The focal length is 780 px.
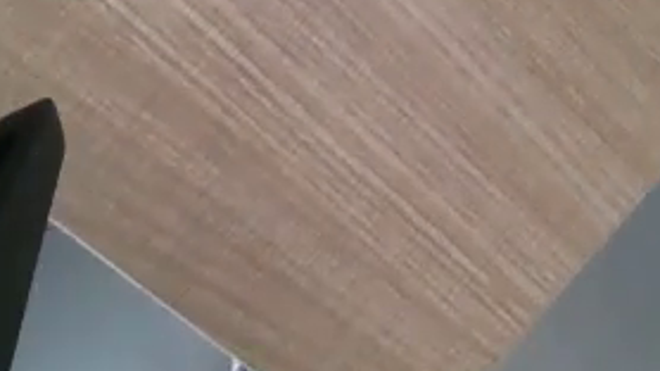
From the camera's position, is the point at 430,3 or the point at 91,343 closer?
the point at 430,3

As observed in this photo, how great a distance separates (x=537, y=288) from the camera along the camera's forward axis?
11.49 inches

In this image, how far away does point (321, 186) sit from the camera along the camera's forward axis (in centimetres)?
26.1

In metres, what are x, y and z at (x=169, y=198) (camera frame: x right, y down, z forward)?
(-0.052, 0.004, 0.249)

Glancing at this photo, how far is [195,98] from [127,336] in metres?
0.891

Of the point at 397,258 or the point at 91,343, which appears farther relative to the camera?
the point at 91,343

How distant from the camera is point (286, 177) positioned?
25.7cm

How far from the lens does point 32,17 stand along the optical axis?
8.94 inches

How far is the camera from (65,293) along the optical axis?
1031mm

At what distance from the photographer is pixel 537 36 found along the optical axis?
26.5 cm

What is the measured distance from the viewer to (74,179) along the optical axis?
9.47 inches

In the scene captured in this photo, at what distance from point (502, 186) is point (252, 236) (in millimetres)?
89

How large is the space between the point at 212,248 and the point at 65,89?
6.9 centimetres

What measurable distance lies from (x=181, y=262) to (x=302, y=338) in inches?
2.01

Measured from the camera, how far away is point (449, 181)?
10.67 inches

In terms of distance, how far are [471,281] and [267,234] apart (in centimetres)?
7.7

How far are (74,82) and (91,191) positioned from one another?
3.5 cm

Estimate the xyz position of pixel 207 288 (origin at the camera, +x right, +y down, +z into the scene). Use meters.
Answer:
(-0.041, 0.034, 0.260)

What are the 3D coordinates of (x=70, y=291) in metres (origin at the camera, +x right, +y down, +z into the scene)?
(-0.349, 0.141, 1.032)

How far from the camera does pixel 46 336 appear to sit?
103.7cm
